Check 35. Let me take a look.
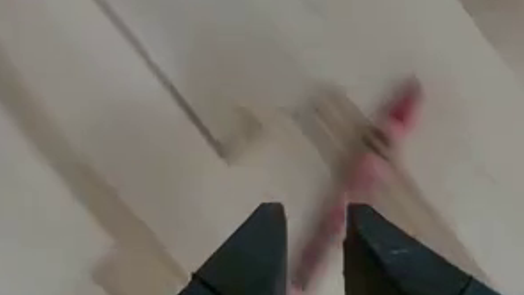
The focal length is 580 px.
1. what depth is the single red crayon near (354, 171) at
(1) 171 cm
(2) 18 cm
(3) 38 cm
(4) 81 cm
2
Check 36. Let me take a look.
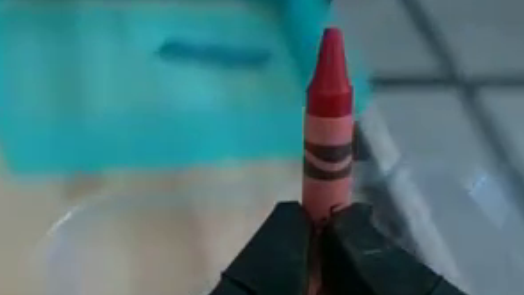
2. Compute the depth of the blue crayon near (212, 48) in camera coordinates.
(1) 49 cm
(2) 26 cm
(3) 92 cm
1
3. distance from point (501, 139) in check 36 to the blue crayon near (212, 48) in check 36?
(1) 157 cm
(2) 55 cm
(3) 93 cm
1
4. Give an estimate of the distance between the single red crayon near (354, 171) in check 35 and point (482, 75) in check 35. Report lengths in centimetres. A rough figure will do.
5 cm
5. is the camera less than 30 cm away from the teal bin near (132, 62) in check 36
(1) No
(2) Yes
1
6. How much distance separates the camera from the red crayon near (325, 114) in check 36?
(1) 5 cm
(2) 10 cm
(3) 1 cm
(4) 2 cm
2
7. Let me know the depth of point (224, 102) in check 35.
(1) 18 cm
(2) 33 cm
1
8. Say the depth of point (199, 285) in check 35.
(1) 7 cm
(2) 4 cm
1
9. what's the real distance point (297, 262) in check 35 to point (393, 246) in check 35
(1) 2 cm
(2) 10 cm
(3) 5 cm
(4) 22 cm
2
